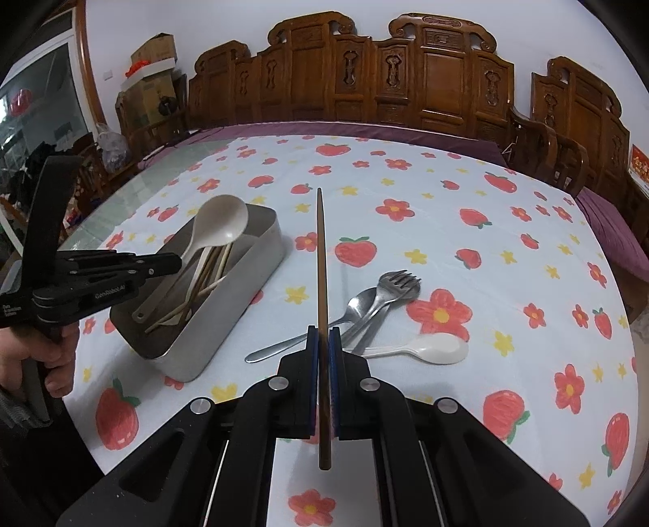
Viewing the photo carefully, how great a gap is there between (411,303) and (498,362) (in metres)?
0.109

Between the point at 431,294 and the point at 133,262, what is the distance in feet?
0.943

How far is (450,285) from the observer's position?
0.248m

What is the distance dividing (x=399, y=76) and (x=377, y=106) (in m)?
0.204

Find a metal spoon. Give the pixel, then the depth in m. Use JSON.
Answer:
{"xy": [357, 306], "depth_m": 0.236}

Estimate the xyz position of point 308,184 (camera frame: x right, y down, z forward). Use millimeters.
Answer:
(-26, -157, 419)

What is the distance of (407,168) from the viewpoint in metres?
0.438

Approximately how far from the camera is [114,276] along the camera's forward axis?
124 mm

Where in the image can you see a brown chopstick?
(321, 260)

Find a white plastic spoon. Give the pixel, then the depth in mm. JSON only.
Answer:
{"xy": [438, 349], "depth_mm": 193}

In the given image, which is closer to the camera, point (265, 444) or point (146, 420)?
point (265, 444)

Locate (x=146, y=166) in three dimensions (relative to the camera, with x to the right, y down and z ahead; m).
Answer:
(-1.077, -0.655, 1.137)

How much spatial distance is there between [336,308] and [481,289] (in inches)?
6.48

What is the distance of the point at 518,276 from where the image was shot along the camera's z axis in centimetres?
24.3

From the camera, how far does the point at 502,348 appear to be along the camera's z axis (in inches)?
7.45

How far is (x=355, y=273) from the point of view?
273 mm

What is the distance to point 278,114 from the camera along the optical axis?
1.237m

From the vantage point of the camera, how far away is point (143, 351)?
0.214 metres

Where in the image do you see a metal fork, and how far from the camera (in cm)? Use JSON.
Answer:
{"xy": [396, 284], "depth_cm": 23.3}

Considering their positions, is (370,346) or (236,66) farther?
(236,66)

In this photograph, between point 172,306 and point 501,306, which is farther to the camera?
point 172,306
